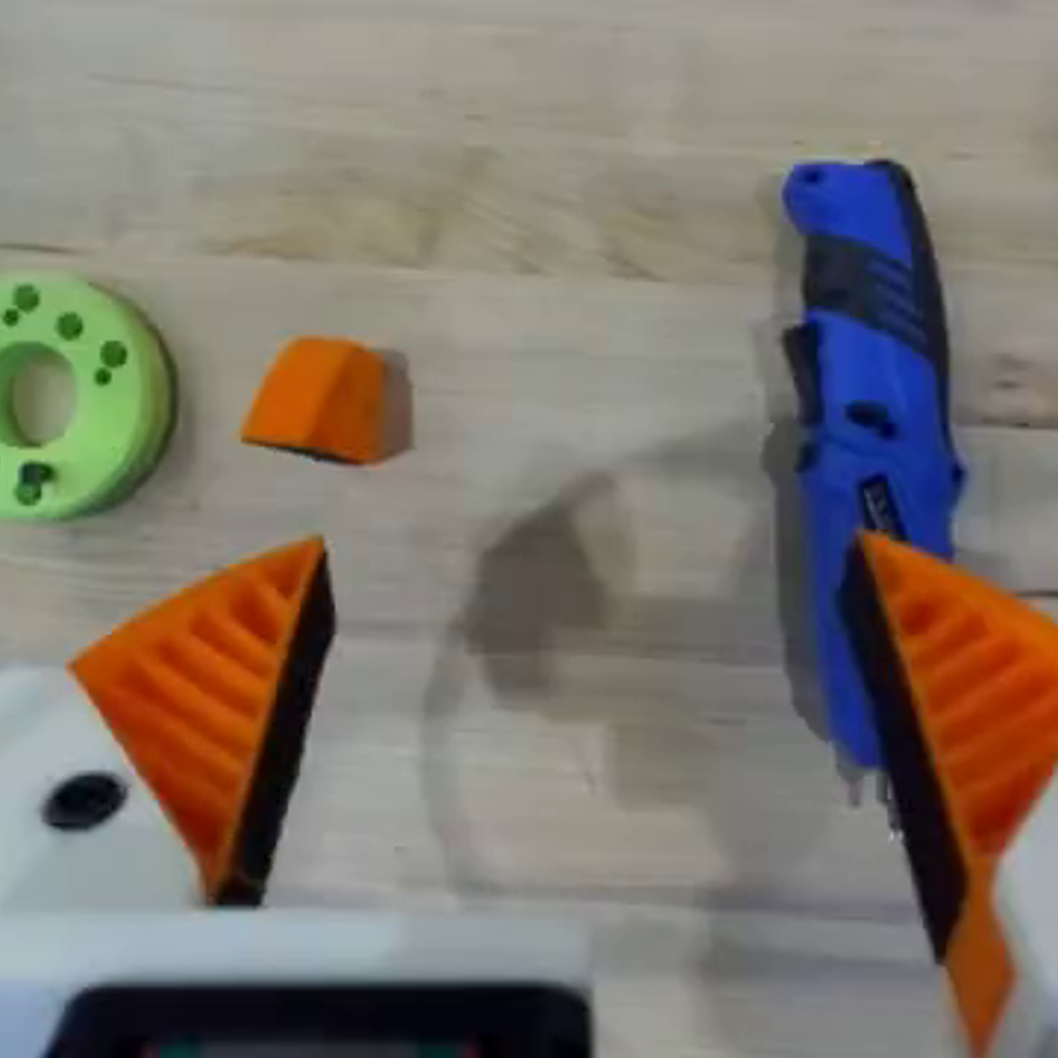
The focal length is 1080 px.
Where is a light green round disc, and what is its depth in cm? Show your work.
Position in the image: (33, 312)
Endpoints: (42, 274), (42, 518)
Apparent span = 518 − 274 = 244 px
Real span ≈ 8.7 cm
Distance = focal length × real span ÷ apparent span = 1080 × 8.7 ÷ 244 = 38.5 cm
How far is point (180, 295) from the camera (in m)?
0.40
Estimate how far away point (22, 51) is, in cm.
40.8
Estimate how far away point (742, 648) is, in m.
0.39
